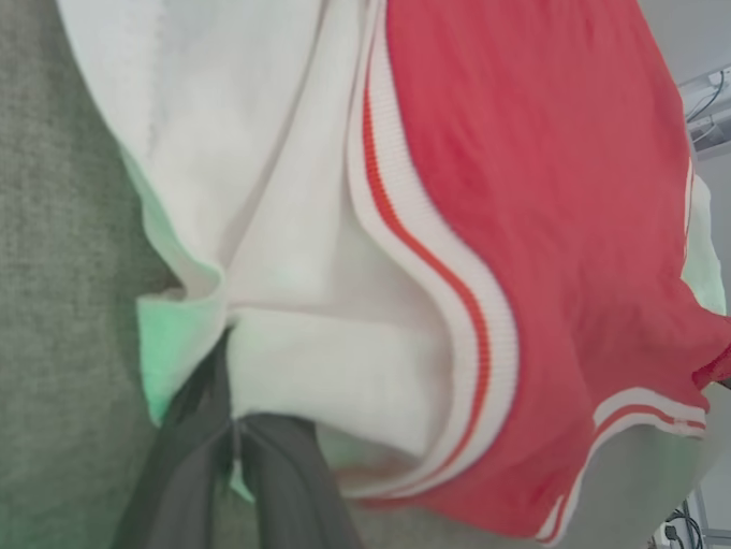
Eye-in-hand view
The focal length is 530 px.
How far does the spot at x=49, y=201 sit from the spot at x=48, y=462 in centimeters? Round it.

3 centimeters

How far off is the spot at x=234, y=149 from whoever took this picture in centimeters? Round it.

8 centimeters

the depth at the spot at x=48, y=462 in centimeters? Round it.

6 centimeters

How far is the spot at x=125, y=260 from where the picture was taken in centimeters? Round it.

7 centimeters

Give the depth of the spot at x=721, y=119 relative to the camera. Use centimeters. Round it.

161 centimeters

